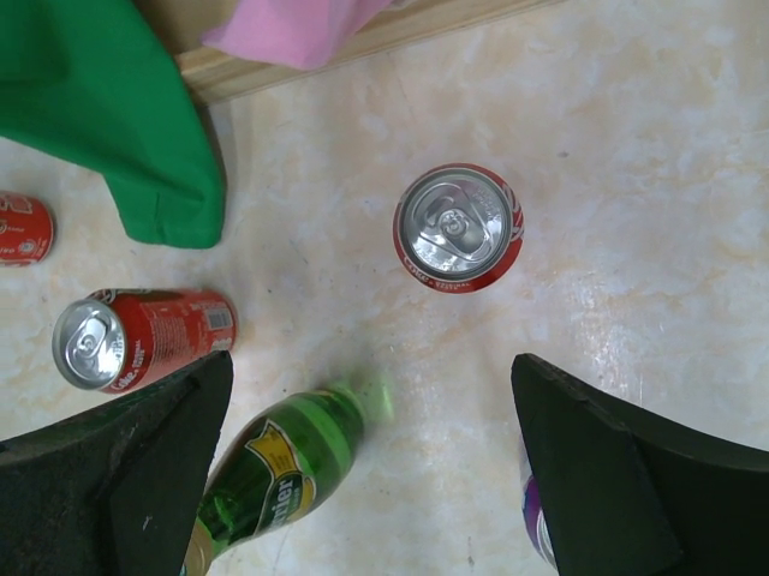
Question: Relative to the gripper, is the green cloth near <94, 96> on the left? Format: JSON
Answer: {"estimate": true}

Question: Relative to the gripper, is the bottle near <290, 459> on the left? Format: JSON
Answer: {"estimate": true}

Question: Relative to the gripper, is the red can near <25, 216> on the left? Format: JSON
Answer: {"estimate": true}

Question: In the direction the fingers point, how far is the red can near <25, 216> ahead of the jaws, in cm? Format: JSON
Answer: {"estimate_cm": 21.9}

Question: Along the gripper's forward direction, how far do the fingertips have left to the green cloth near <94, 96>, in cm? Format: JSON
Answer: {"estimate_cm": 22.7}

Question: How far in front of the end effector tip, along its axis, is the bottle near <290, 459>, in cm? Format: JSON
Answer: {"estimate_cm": 1.3}

